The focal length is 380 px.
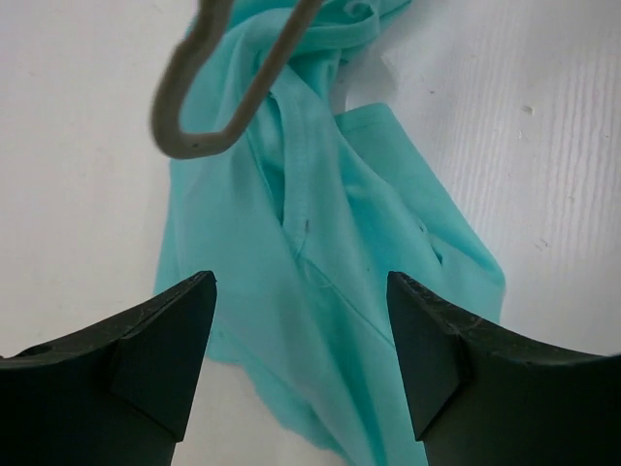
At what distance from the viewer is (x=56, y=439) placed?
0.206ft

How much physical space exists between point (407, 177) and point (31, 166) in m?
0.337

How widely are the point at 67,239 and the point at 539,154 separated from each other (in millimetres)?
376

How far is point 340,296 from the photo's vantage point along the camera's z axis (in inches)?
8.06

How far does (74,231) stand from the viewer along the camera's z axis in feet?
1.086

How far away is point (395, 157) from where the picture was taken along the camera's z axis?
10.00 inches

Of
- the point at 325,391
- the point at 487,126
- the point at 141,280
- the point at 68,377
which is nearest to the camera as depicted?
the point at 68,377

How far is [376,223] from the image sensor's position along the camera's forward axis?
21.0 centimetres

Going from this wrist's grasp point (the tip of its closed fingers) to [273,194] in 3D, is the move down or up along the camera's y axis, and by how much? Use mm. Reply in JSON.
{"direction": "up", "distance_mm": 41}

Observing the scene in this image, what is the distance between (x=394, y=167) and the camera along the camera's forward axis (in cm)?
25.3

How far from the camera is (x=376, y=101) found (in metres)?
0.264

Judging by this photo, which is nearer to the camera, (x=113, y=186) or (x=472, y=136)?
(x=472, y=136)

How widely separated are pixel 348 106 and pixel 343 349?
0.547 feet

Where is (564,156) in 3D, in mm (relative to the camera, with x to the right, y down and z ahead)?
(155, -50, 232)

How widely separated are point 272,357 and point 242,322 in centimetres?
2.7

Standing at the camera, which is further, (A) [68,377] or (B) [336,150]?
(B) [336,150]

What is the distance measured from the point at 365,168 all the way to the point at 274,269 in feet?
0.254

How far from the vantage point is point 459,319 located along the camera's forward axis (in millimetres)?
92

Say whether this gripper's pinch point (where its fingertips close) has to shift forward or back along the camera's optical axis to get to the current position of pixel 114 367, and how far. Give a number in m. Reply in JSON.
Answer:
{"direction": "back", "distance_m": 0.072}

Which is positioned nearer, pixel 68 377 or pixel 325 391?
pixel 68 377

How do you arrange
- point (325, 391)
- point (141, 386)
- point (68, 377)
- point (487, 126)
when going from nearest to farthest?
point (68, 377)
point (141, 386)
point (325, 391)
point (487, 126)

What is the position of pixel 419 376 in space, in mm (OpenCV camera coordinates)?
(30, 39, 107)

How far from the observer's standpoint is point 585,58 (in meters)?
0.231

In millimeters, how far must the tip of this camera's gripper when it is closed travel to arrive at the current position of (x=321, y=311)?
67

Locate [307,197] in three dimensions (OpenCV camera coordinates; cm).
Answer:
(-0.3, -2.2, 20.9)

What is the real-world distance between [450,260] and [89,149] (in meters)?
0.310

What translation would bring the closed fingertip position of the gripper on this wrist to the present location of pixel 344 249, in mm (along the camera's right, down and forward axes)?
(23, -10, 54)
